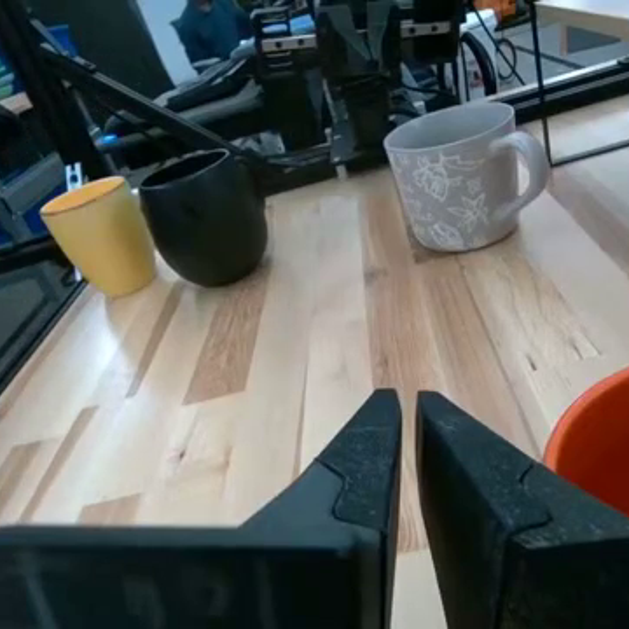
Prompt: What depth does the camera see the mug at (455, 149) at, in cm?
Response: It's 40.8cm away.

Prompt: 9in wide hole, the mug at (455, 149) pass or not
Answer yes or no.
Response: Yes

